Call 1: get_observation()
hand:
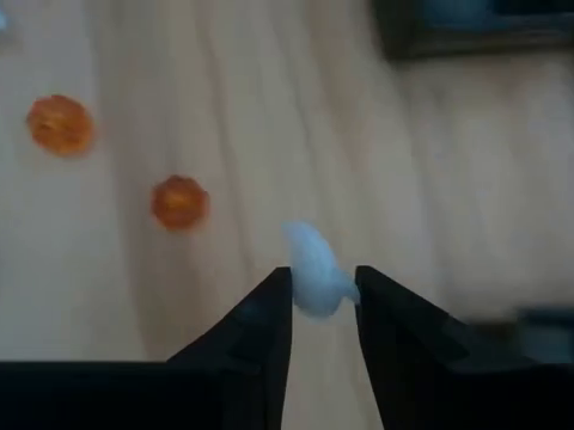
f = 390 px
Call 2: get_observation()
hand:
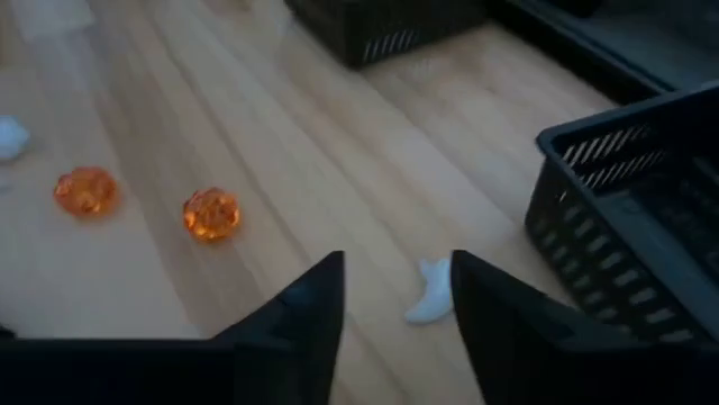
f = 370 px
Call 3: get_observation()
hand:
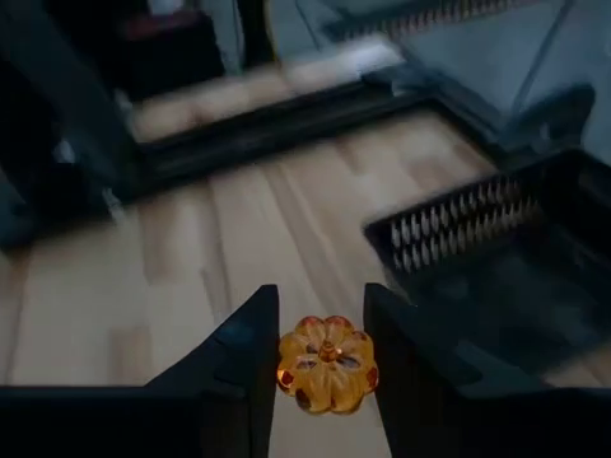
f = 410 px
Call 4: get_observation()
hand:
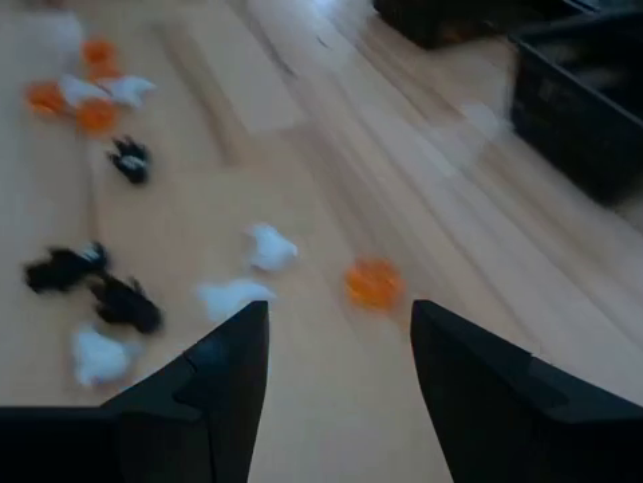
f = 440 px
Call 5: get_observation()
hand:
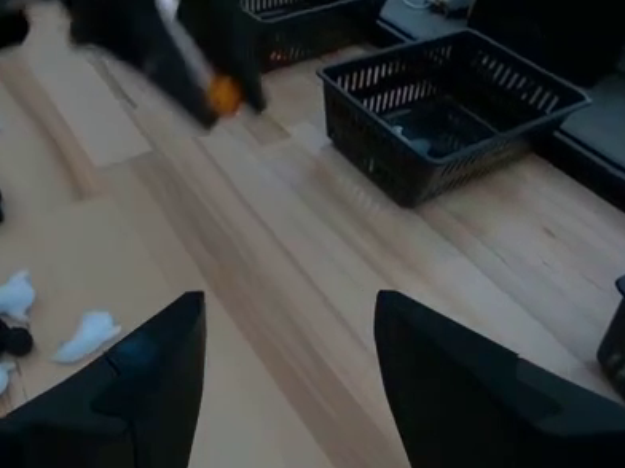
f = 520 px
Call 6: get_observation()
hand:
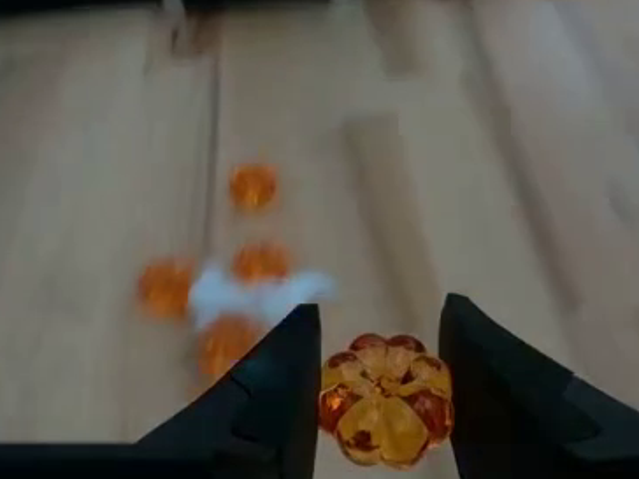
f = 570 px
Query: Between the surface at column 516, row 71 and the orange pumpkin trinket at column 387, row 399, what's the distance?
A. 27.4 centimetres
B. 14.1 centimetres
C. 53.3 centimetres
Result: A.
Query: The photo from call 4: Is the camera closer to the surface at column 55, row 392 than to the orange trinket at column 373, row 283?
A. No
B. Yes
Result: B.
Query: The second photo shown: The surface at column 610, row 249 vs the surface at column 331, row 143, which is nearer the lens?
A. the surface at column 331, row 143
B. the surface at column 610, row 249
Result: B.
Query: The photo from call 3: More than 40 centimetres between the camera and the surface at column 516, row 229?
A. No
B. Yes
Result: A.
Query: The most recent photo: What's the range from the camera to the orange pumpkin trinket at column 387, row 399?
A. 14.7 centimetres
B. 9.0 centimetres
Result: B.
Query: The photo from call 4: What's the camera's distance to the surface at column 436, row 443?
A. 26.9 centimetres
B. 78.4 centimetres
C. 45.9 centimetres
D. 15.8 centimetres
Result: D.
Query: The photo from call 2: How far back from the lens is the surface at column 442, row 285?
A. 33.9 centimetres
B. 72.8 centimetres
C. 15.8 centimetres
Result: C.
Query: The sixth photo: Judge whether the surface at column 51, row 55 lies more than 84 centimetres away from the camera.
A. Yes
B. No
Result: B.
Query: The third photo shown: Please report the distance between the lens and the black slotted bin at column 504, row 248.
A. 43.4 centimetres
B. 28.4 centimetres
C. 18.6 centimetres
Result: B.
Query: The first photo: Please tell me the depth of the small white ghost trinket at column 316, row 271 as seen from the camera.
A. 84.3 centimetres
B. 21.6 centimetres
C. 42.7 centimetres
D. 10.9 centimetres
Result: D.
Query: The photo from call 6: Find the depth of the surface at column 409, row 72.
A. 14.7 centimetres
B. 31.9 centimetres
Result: B.
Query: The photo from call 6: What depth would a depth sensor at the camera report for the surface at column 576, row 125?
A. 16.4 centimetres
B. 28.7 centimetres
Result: B.
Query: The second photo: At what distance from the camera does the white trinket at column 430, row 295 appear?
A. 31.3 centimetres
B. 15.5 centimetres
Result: B.
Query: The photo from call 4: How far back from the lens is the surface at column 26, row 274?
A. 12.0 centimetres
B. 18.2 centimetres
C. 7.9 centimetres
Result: B.
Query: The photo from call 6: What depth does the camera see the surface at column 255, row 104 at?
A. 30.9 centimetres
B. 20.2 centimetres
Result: A.
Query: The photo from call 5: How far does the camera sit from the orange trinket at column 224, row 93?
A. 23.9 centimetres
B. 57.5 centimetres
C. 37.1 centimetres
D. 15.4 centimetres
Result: A.
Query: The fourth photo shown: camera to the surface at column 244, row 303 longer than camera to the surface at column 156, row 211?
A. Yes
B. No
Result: B.
